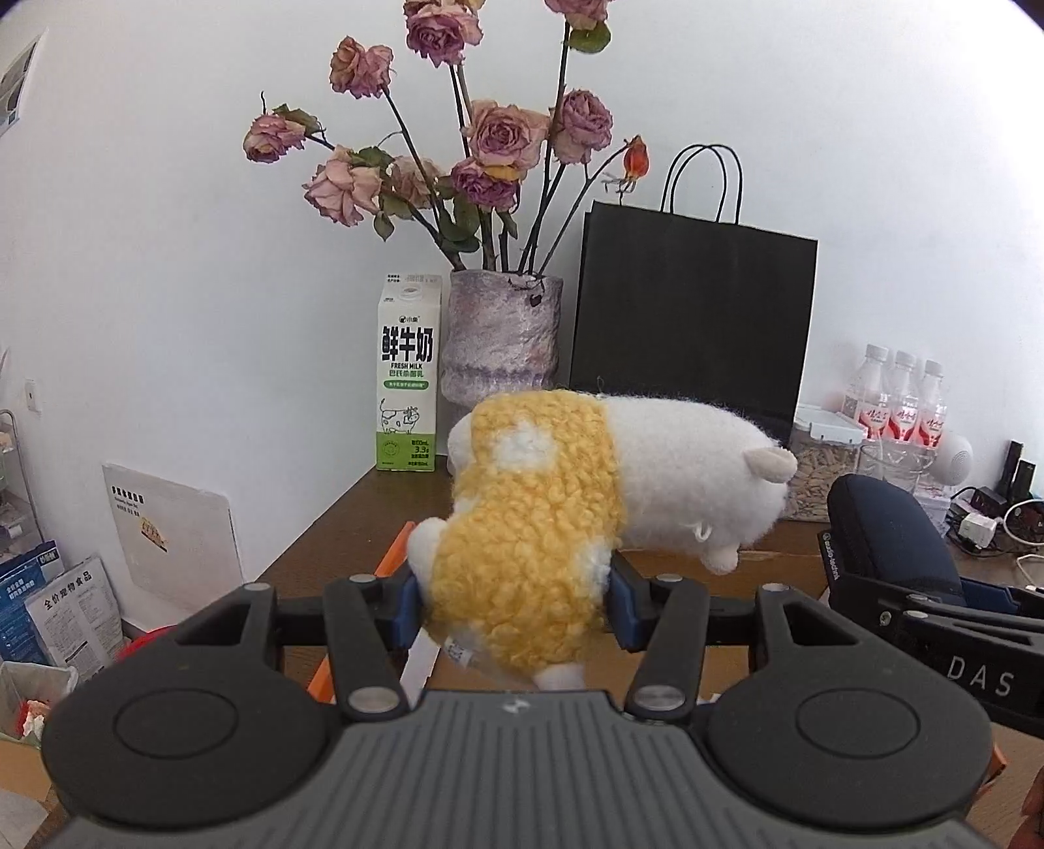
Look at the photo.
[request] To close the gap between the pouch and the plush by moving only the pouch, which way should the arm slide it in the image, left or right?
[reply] left
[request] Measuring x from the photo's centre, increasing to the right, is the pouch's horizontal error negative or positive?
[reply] positive
